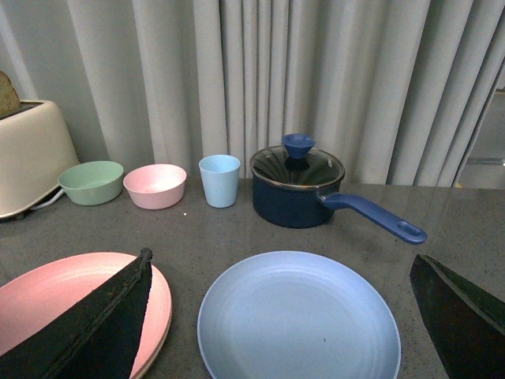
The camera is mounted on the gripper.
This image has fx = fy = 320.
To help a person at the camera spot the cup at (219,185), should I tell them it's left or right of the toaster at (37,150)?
Right.
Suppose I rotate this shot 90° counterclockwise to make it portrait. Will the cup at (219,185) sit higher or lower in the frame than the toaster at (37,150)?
Higher.
